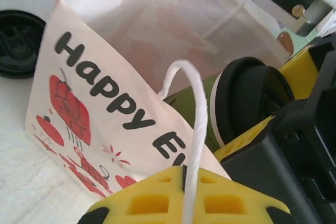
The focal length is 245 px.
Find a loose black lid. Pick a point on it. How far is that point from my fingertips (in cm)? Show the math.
Where the fingertips would meet: at (187, 181), depth ≈ 9.3 cm
Loose black lid: at (13, 43), depth ≈ 32.1 cm
Ahead = object depth − fingertip depth = 32.1 − 9.3 = 22.8 cm
Right of the fingertips ≈ -22.9 cm
Down from the fingertips ≈ -9.5 cm
Total distance = √(ahead² + right² + down²) = √(22.8² + (-22.9)² + (-9.5)²) = 33.7 cm
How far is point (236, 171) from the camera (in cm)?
11.7
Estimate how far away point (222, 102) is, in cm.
15.8
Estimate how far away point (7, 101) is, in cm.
31.2
